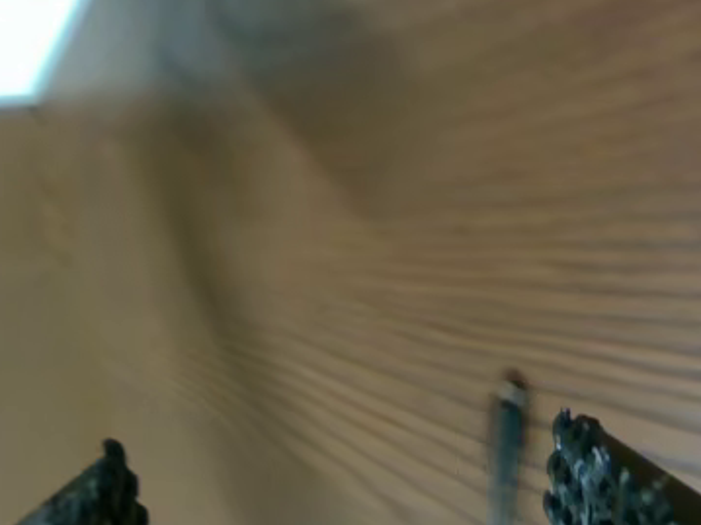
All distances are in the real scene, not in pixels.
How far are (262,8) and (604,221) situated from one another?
0.629 feet

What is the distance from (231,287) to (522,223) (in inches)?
9.33

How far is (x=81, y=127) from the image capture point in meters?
0.631

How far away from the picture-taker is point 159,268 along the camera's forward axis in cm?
50.9

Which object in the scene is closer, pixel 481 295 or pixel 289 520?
pixel 481 295

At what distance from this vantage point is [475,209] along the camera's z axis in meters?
0.205

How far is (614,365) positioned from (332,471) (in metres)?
0.194

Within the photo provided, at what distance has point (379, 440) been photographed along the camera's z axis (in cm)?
28.5

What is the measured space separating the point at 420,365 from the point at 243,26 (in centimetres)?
18.4

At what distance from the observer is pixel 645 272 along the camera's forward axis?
6.36 inches

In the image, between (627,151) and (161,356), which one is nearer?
(627,151)

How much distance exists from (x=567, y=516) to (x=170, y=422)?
1.814 ft

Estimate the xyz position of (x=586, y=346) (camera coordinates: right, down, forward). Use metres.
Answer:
(0.066, 0.024, 0.181)

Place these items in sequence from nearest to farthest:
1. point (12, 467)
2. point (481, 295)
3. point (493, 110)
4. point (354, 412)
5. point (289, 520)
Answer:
point (493, 110) → point (481, 295) → point (354, 412) → point (289, 520) → point (12, 467)

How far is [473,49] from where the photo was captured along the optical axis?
191mm

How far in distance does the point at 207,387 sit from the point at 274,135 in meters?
0.242

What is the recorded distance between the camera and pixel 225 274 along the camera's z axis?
1.294 feet

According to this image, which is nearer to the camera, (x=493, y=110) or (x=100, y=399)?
(x=493, y=110)

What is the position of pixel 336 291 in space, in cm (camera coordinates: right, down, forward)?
(-0.7, 1.3, 28.7)

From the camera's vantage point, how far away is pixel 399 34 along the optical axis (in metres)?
0.216

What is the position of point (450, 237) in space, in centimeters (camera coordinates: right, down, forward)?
(3.4, -0.9, 21.8)

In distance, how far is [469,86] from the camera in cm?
19.6

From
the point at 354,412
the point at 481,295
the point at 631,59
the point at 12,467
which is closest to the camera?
the point at 631,59
